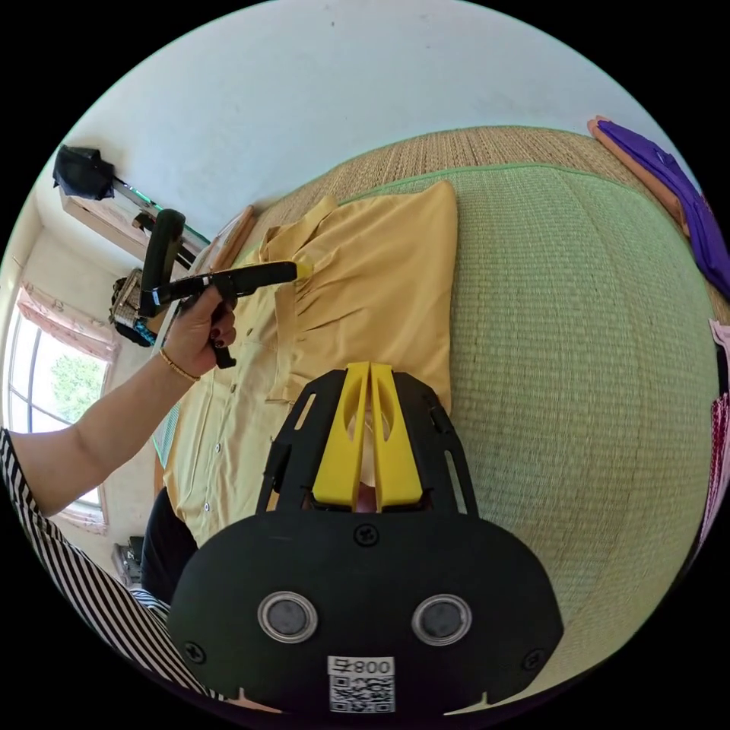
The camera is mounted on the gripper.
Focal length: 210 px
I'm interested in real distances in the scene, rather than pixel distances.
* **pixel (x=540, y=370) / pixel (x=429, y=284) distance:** 117 mm.
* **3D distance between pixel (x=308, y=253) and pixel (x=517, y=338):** 296 mm.
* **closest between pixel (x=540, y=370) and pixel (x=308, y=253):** Pixel (x=540, y=370).
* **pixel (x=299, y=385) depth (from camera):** 220 mm.
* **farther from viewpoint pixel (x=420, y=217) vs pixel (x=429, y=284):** Pixel (x=420, y=217).
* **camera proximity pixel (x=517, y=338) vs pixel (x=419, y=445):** Pixel (x=419, y=445).
